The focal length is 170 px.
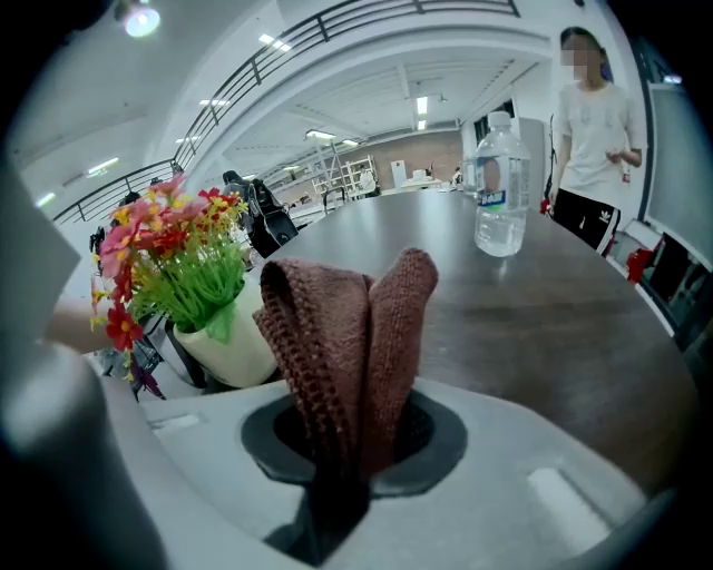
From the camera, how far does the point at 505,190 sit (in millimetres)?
147

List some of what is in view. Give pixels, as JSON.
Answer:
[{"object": "brown knitted cloth", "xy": [358, 335]}]

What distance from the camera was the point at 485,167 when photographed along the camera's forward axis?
0.519ft
